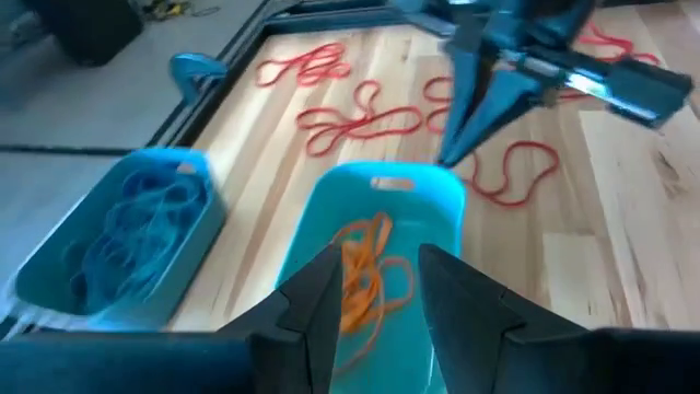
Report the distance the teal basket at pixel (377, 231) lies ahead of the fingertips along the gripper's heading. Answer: 15.4 cm
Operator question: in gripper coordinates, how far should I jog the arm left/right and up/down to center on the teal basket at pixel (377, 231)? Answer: 0.9 cm right, 6.2 cm down
